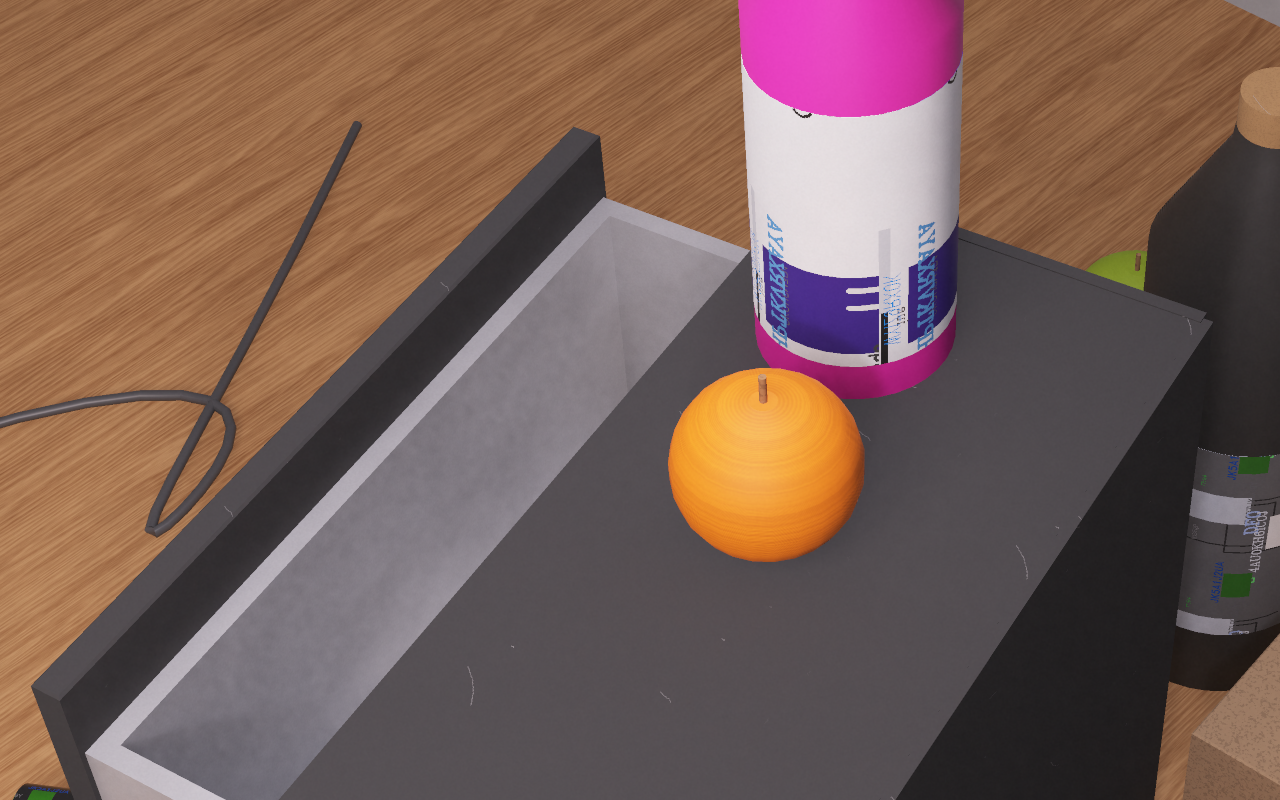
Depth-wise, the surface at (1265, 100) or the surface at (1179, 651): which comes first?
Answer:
the surface at (1265, 100)
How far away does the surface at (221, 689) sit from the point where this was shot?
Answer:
85 cm
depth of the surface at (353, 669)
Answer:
92 cm
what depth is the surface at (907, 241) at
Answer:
79 cm
